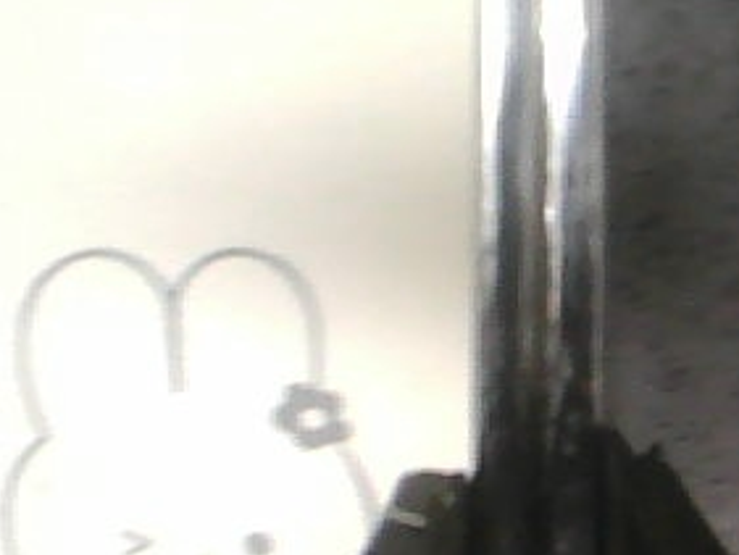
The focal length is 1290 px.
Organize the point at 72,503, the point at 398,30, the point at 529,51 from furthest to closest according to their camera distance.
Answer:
1. the point at 72,503
2. the point at 398,30
3. the point at 529,51

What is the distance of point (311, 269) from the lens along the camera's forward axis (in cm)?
20.6

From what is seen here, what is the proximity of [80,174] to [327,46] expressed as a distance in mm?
43

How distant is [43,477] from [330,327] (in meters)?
0.052

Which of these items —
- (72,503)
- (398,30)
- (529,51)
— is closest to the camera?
(529,51)

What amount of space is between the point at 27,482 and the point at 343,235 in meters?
0.065

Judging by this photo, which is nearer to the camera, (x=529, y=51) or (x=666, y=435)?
(x=529, y=51)

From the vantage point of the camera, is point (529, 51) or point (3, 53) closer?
point (529, 51)

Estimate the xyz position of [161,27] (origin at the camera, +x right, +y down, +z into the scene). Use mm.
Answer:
(-31, -38, 202)

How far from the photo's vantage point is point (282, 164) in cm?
20.3

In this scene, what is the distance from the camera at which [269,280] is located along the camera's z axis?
207 millimetres

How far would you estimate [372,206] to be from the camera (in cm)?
20.3

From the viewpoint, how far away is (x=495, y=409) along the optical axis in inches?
4.62

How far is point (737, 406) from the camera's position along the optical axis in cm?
20.2

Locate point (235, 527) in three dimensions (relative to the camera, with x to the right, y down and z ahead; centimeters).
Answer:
(-2.1, 4.0, 21.5)

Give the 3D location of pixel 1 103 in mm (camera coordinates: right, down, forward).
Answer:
(-56, -27, 207)

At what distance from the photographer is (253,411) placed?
21.1 centimetres

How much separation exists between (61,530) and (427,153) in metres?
0.085

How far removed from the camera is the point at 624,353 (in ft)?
0.666

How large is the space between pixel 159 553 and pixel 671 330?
0.090 m

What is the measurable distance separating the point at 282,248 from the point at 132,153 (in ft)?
0.089

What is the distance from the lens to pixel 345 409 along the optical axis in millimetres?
209

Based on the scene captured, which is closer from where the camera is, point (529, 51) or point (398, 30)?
point (529, 51)
